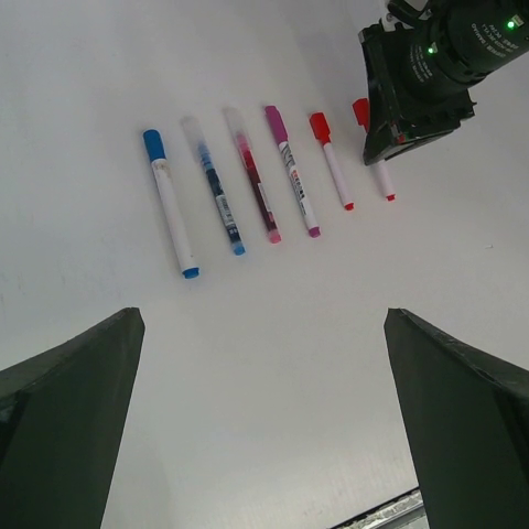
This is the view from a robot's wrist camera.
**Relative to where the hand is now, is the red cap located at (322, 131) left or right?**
right

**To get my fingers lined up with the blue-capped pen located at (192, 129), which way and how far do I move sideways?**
left: 6.9 cm

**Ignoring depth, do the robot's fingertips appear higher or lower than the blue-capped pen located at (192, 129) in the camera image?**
lower

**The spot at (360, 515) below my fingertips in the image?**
yes

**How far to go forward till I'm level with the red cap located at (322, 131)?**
29.7 cm

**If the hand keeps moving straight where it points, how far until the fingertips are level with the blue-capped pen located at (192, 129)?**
28.5 cm

